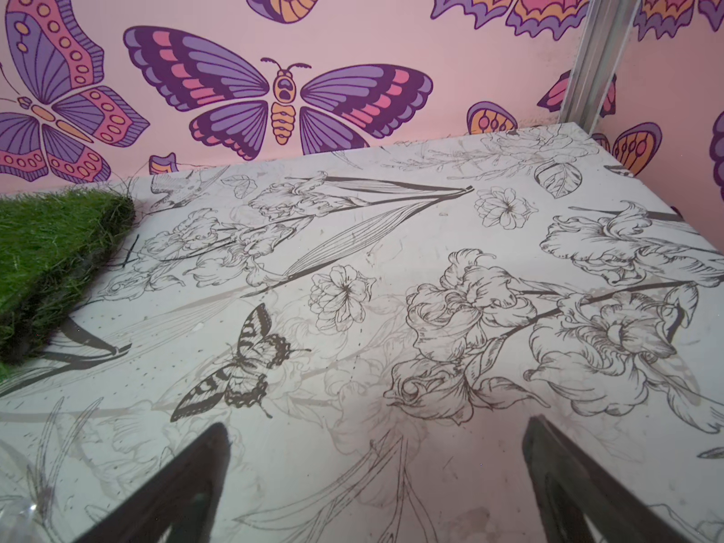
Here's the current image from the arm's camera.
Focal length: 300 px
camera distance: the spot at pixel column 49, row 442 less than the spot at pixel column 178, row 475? no
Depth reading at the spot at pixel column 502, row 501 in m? about 0.146 meters
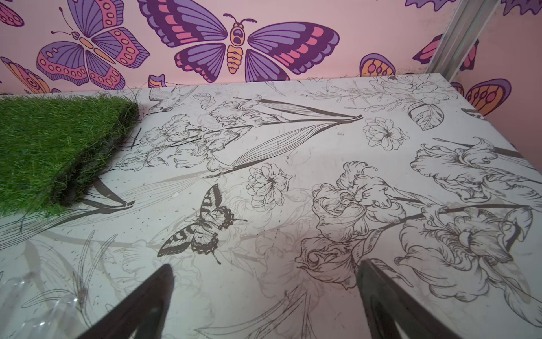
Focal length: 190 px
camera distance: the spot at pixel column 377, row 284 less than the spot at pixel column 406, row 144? yes
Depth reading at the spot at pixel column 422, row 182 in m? about 0.213 meters
